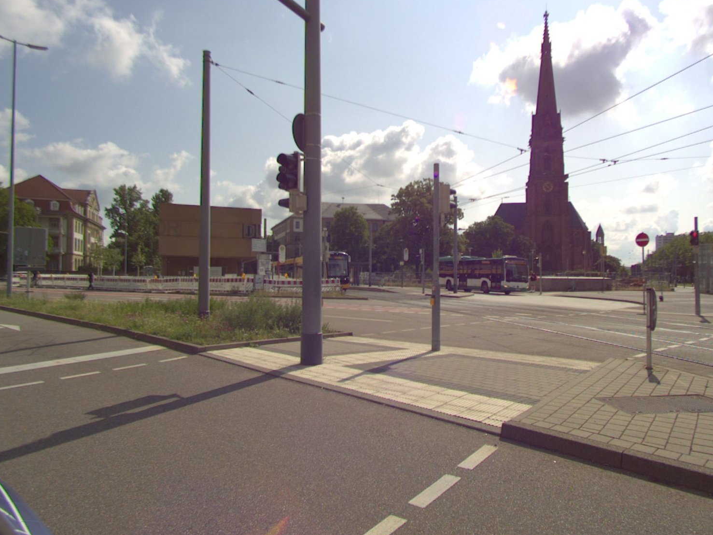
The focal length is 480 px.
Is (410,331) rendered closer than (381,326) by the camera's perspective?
Yes

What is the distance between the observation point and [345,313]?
18.9 metres

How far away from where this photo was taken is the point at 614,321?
15.1 m

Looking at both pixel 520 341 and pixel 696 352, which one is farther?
pixel 520 341

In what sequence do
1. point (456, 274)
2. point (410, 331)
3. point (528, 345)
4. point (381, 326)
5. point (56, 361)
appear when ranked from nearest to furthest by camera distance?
point (56, 361) → point (528, 345) → point (410, 331) → point (381, 326) → point (456, 274)

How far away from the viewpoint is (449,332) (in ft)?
40.8

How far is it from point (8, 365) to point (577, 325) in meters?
13.4

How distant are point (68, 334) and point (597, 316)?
53.7 ft

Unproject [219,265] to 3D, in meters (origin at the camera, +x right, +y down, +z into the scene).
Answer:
(-13.96, -0.17, 50.58)

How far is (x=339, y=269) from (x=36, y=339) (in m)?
32.1

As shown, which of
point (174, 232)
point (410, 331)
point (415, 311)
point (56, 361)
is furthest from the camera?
point (174, 232)

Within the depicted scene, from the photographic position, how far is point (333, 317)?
55.5 feet

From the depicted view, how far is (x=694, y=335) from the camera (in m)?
11.0

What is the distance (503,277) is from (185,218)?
2920cm

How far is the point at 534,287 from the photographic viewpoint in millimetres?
44406

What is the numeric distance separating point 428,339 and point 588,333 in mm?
4066

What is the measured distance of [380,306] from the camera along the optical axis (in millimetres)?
23301

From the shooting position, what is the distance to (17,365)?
26.4ft

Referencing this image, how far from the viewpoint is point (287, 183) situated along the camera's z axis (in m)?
7.28

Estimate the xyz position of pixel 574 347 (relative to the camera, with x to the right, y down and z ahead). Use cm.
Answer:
(441, 157, 947)

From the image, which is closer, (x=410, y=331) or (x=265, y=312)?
(x=265, y=312)

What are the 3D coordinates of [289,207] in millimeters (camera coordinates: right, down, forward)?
(-1043, -909, 7639)

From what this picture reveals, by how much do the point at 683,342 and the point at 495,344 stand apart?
4.13 m
